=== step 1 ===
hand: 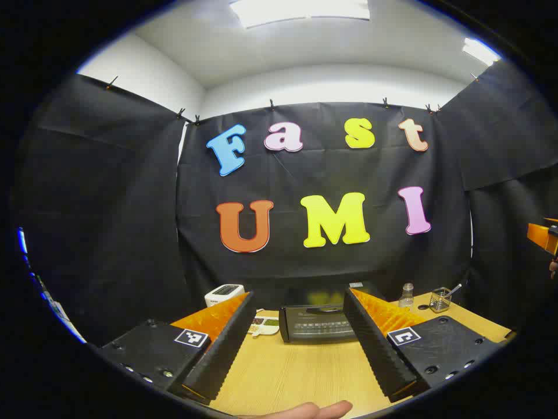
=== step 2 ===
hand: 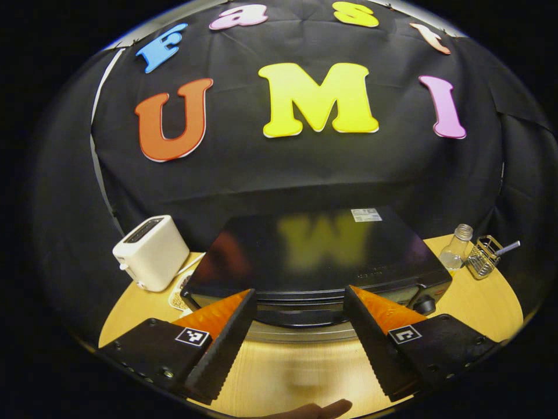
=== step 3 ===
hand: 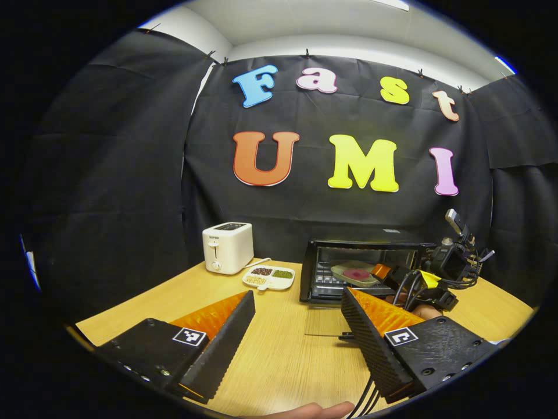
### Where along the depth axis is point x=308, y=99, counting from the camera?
762 mm

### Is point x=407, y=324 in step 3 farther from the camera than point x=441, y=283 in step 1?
No

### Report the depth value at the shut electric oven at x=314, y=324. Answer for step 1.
465 mm

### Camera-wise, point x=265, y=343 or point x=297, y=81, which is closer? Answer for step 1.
Point x=265, y=343

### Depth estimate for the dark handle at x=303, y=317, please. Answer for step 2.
161 mm

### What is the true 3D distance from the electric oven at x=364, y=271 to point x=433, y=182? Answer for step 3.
637 mm

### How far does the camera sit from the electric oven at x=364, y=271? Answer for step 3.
468 mm

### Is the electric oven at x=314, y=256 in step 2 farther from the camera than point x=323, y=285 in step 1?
No

